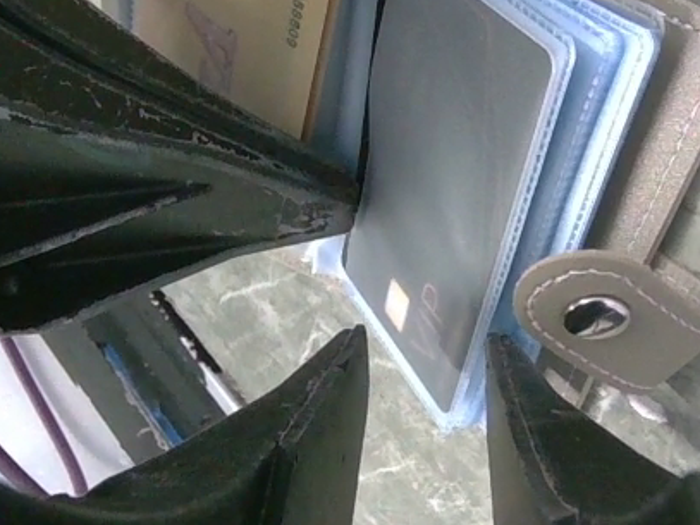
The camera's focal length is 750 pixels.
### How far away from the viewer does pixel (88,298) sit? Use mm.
Around 172 millimetres.

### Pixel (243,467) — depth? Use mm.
Around 82 millimetres.

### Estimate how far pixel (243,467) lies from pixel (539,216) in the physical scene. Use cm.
Around 7.0 centimetres.

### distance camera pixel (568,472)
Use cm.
Around 7.7 centimetres.

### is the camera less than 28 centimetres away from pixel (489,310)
Yes.

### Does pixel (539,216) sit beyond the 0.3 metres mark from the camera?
No.

